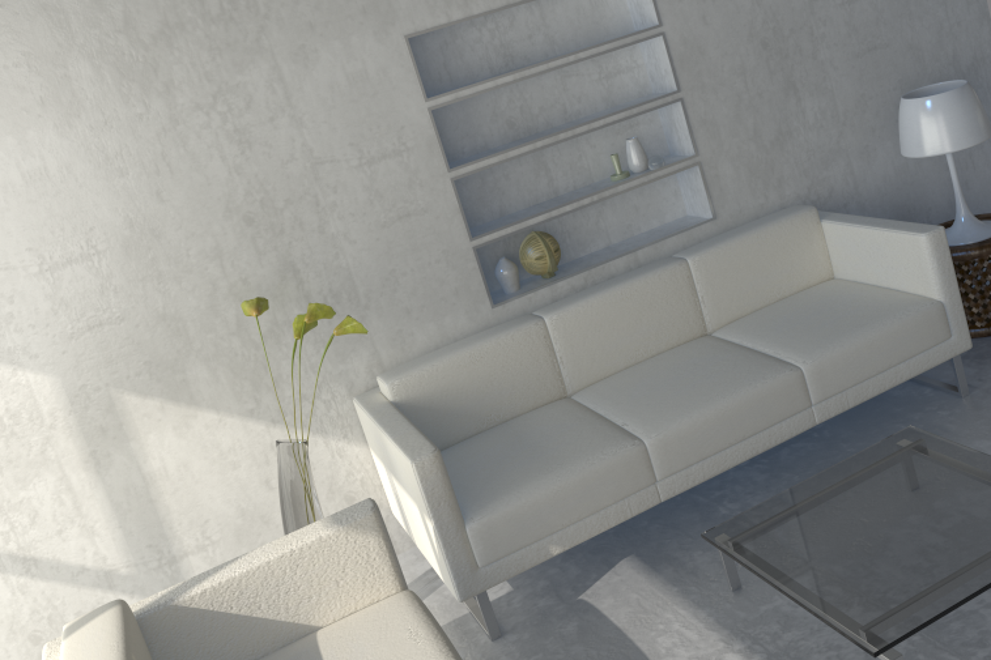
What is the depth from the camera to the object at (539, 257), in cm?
422.6
